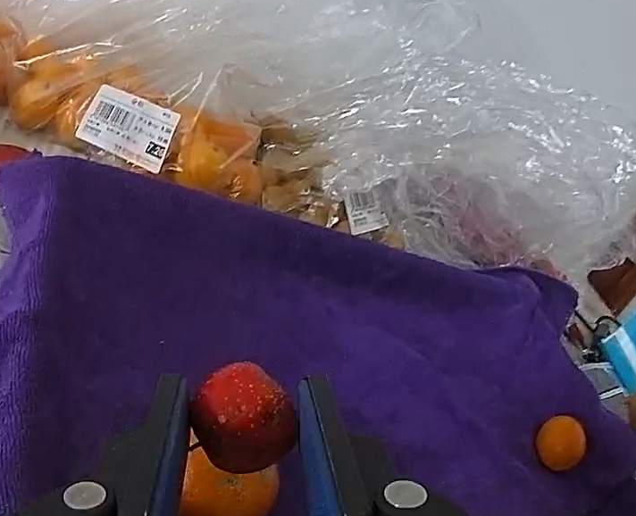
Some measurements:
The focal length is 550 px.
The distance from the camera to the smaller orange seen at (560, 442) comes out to 11 inches.
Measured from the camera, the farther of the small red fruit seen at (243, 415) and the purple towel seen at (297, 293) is the purple towel.
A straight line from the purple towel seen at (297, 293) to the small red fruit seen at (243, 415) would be 7 inches long.
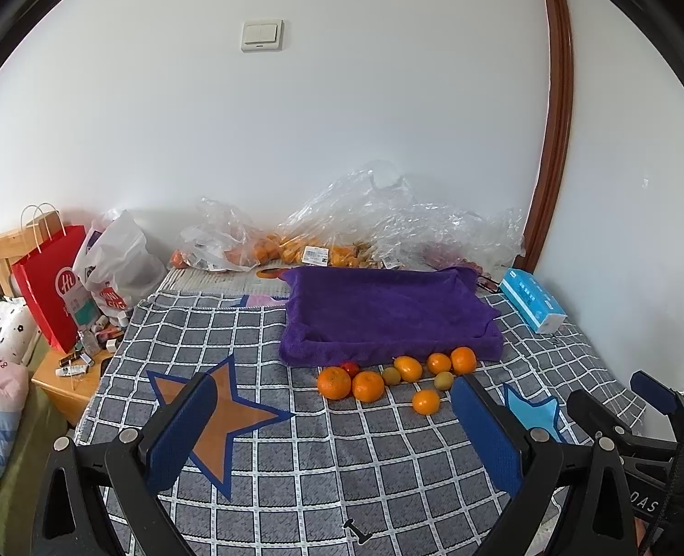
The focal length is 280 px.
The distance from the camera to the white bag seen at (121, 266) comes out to 19 inches.
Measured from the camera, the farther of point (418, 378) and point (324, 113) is point (324, 113).
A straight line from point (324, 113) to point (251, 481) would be 26 inches long.
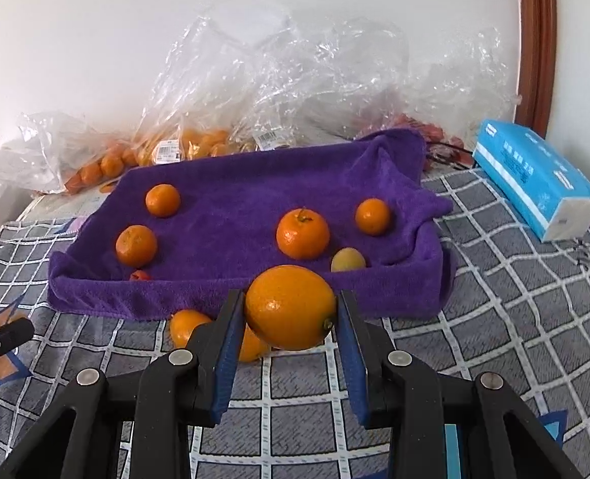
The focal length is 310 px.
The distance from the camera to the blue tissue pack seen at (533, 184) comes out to 9 inches.
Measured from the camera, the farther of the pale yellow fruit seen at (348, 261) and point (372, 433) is the pale yellow fruit seen at (348, 261).
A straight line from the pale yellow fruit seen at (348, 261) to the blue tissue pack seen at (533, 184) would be 8 inches long.
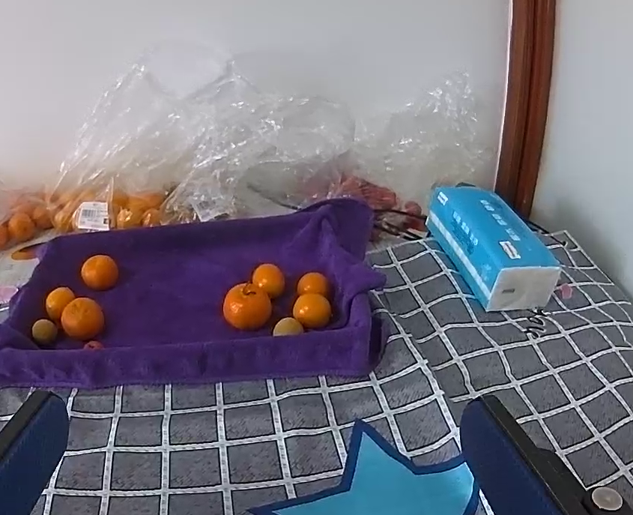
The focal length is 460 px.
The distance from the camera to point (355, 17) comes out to 23 inches.
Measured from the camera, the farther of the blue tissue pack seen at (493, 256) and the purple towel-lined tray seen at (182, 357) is the blue tissue pack.
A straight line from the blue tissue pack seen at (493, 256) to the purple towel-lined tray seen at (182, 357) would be 12 inches long.
